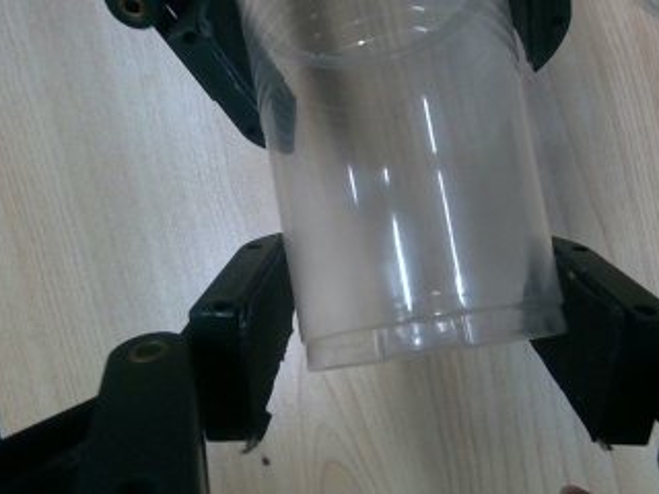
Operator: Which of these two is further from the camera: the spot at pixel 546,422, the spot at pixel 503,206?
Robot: The spot at pixel 546,422.
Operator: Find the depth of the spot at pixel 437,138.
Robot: ~3.0 in.
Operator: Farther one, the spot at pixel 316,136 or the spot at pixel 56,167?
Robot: The spot at pixel 56,167.
